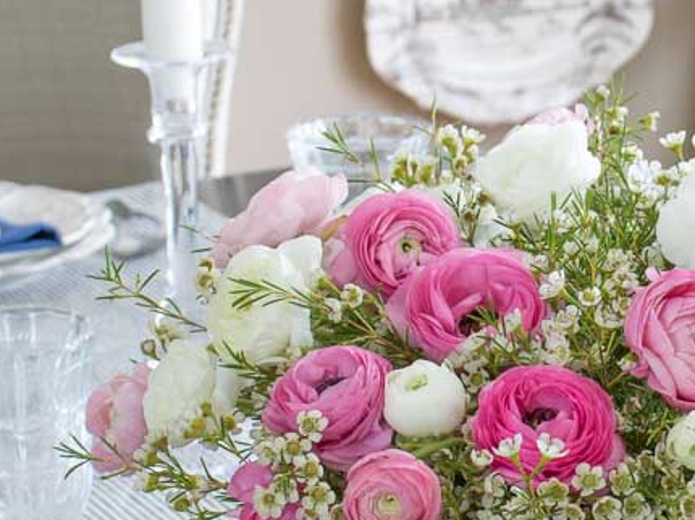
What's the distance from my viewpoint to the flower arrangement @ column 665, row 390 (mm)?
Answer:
That's 1582 mm.
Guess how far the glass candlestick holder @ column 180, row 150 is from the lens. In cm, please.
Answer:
Approximately 207.3 cm.
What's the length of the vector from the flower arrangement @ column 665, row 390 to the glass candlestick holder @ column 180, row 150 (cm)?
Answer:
About 59.2 cm.
